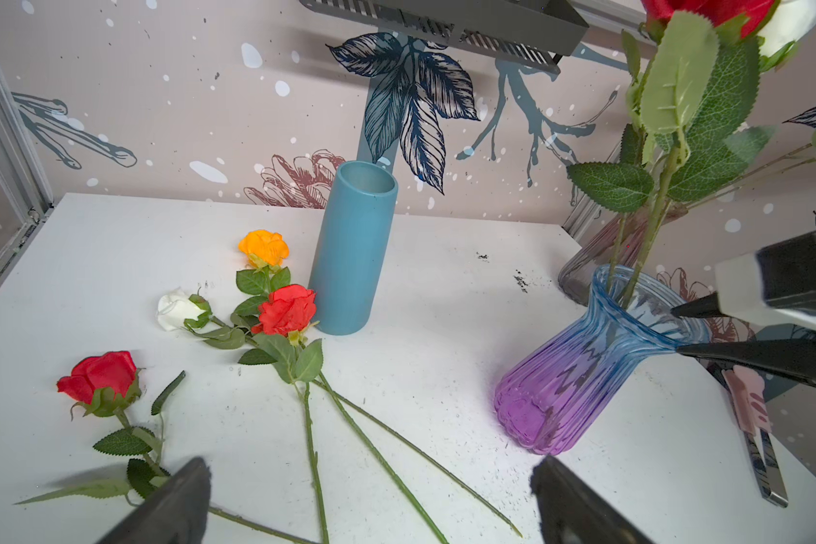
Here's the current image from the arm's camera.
If we only count the gripper's forward direction, how far is the blue vase at 364,193 from the fingertips? No need to be exact. Write numbers in words.
Answer: Eleven inches.
What distance lies between the red rose at 289,309 and the tips of the gripper? No need to be exact. Write numbers in words.
Answer: Thirteen inches.
The white rose at 175,307 — how far ahead of the fingertips along the approach axis? No need to be exact. Write numbers in words.
Answer: Eleven inches.
Is the thin green leaf stalk at 321,382 still farther away than 8.1 inches along the line the tool tip is pointing? True or false?
Answer: True.
Is the gripper lined up with the blue vase at 364,193 to within 1 inch? True or false?
Answer: True.
Relative to where the hand is now, is the thin green leaf stalk at 321,382 left or right?
Answer: Left.
